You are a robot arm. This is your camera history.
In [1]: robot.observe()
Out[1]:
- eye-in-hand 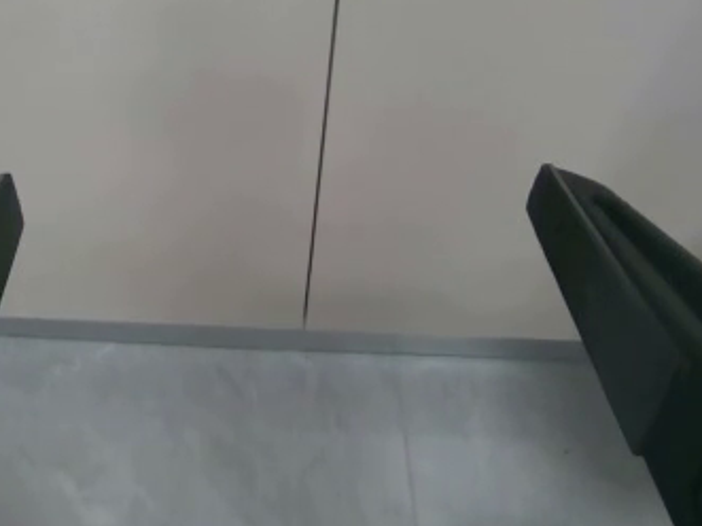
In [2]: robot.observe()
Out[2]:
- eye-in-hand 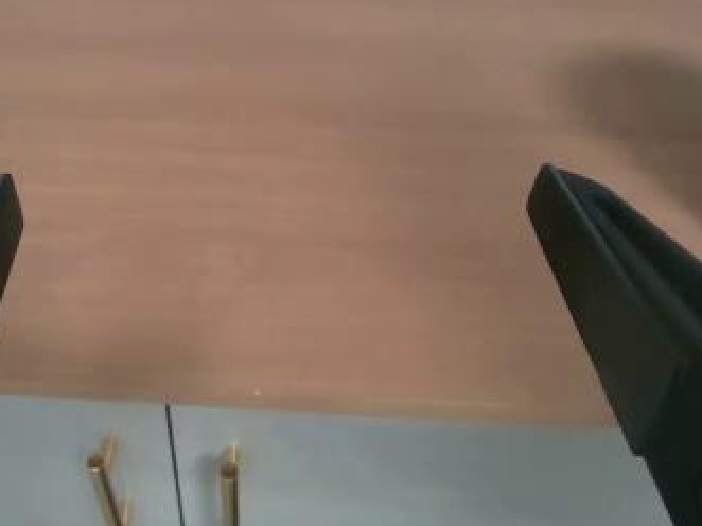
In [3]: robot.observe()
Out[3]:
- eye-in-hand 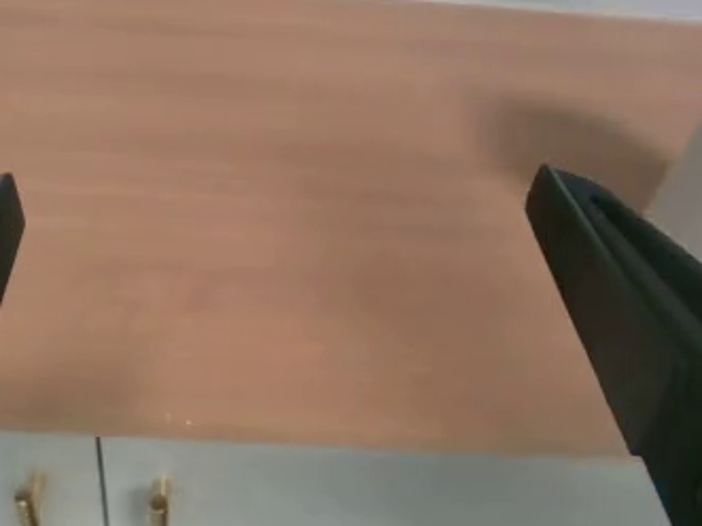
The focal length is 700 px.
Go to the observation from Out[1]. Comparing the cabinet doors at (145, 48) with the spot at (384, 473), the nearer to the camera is the cabinet doors at (145, 48).
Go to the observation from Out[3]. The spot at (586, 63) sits 0.81m from the camera.
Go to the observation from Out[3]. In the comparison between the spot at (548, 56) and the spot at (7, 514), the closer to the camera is the spot at (7, 514).
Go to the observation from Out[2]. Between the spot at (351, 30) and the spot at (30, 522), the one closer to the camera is the spot at (30, 522).
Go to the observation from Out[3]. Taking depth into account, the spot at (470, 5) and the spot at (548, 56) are 0.13m apart.
